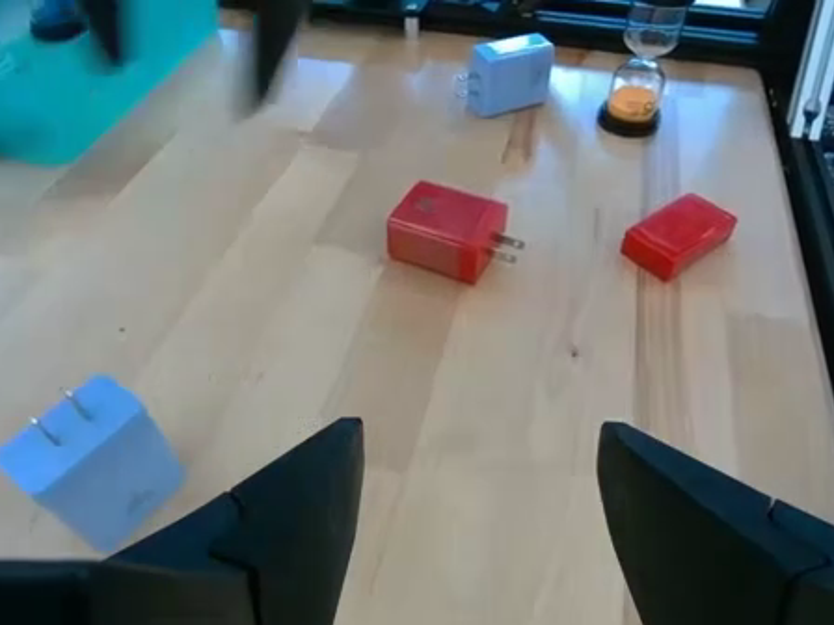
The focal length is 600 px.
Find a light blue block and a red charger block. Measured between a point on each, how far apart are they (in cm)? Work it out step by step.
Light blue block: at (101, 477), depth: about 21.5 cm
Red charger block: at (687, 226), depth: about 34.7 cm
Gap across the image: about 29.2 cm
Depth gap = 34.7 - 21.5 = 13.2 cm
Distance = sqrt(gap across the image^2 + depth gap^2) = sqrt(29.2^2 + 13.2^2) = 32.0 cm
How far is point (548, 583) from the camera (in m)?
0.232
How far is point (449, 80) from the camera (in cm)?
49.0
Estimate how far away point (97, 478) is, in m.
0.214
